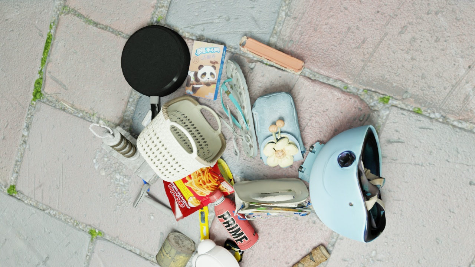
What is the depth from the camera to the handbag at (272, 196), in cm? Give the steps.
Edge pixels: (235, 201), (309, 195)
Physical span across the view ~ 18.1 cm
Span in the image = sqrt((309 - 235)**2 + (201 - 195)**2) = 74 px
Focal length ~ 340 px
Depth = focal length * physical span / span in the image = 340 * 18.1 / 74 = 83.2 cm
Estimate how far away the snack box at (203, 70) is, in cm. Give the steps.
Edge pixels: (210, 43), (200, 97)
Physical span across the view ~ 15.3 cm
Span in the image = sqrt((210 - 200)**2 + (97 - 43)**2) = 55 px
Depth = focal length * physical span / span in the image = 340 * 15.3 / 55 = 94.6 cm
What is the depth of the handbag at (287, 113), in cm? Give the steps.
Edge pixels: (280, 92), (293, 161)
Physical span across the view ~ 17.9 cm
Span in the image = sqrt((293 - 280)**2 + (161 - 92)**2) = 70 px
Depth = focal length * physical span / span in the image = 340 * 17.9 / 70 = 86.9 cm
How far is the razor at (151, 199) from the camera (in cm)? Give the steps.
Edge pixels: (132, 204), (173, 213)
Physical span across the view ~ 12.1 cm
Span in the image = sqrt((173 - 132)**2 + (213 - 204)**2) = 42 px
Depth = focal length * physical span / span in the image = 340 * 12.1 / 42 = 98.0 cm
